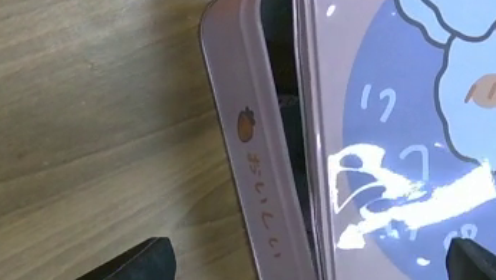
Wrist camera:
Determine whether the gripper lies to the right or left of the pink tin at pixel <432, 84> in image coordinates.
A. right
B. left
=> B. left
Is the gripper's fingertip position past the pink tin at pixel <432, 84> after moving 1.8 inches forward?
A. Yes
B. No
=> B. No
